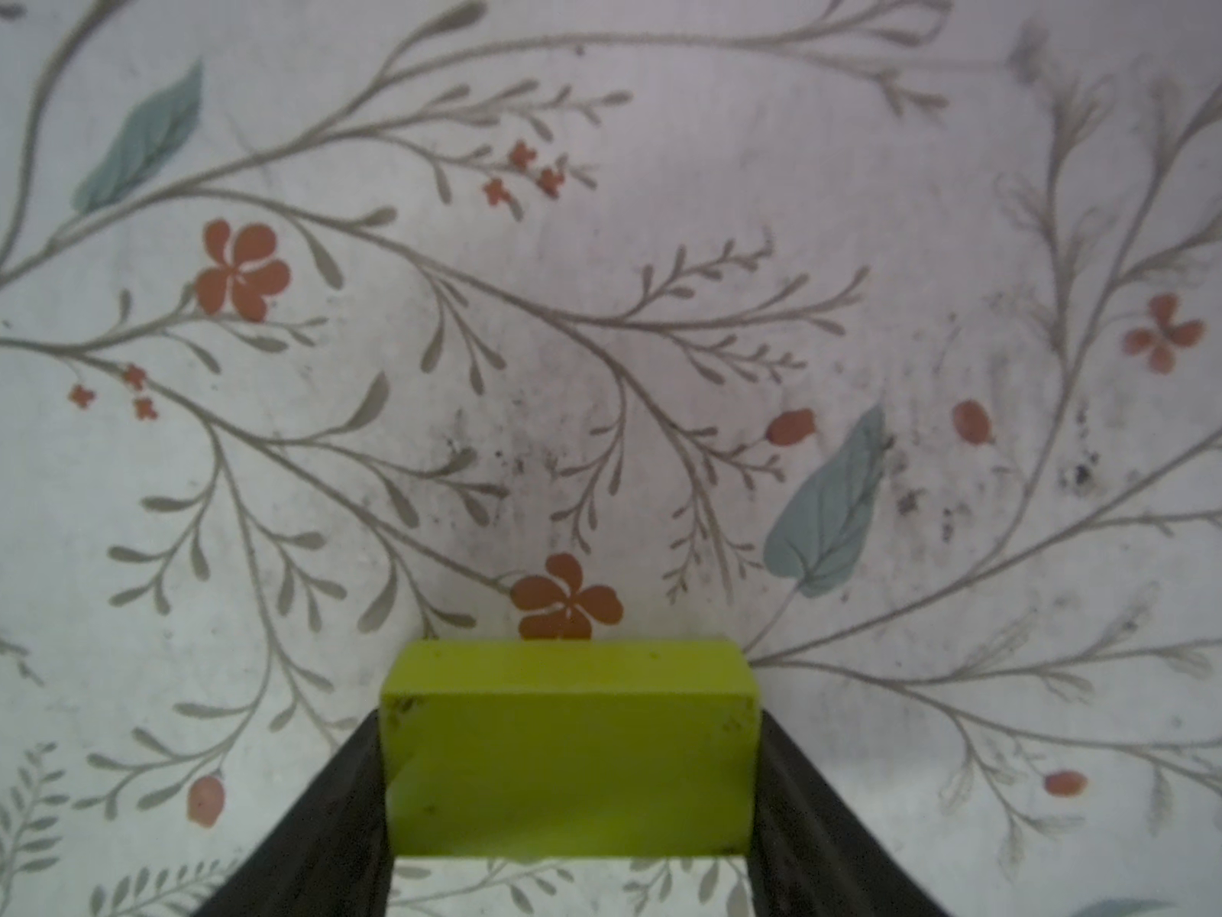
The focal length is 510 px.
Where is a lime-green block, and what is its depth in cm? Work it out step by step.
Pixel: (553, 750)
Edges: (382, 750), (757, 748)
Span in pixels = √((757 − 382)² + (750 − 748)²) = 375 px
Physical span ≈ 5.9 cm
Distance = focal length × physical span ÷ span in pixels = 510 × 5.9 ÷ 375 = 8.0 cm
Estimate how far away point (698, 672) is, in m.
0.08
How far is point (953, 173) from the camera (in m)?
0.08
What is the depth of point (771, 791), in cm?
7.8
